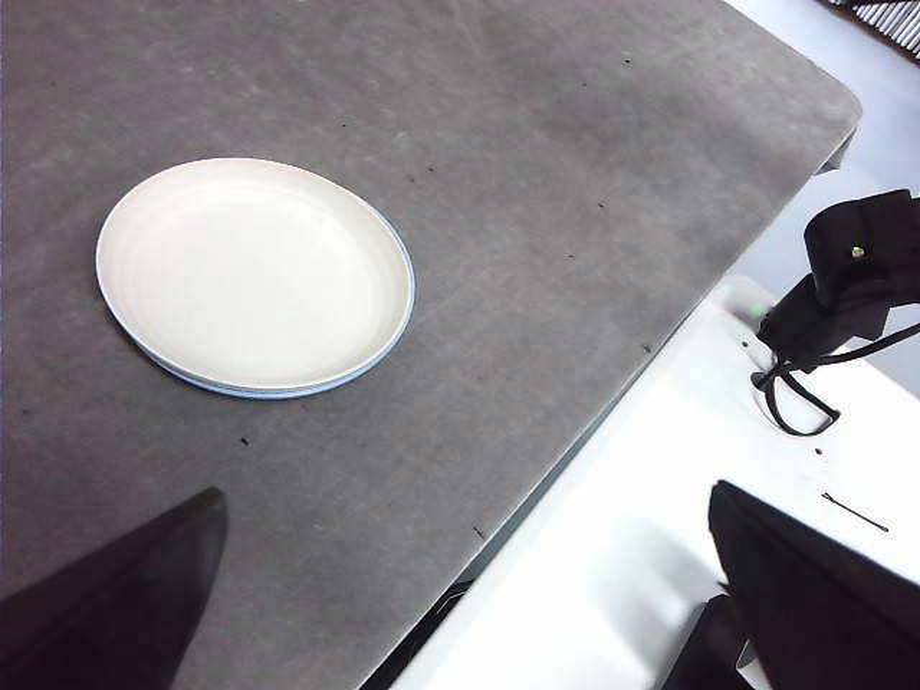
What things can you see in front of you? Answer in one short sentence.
I can see a pale plate with a blue edge on a grey tabletop, a white surface beside it, a black device with a cable, and dark gripper fingers at the bottom.
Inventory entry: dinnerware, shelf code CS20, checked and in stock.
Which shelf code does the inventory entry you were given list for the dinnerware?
Shelf code CS20
The white plate at [252, 275] sits on which side of the fingers, left or right?
left
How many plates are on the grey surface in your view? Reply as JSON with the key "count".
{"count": 1}
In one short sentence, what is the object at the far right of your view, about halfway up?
It is a black device with a black cable looped beneath it.
I'd like the distance from the camera to the white plate at [252, 275].
approx. 47.9 cm
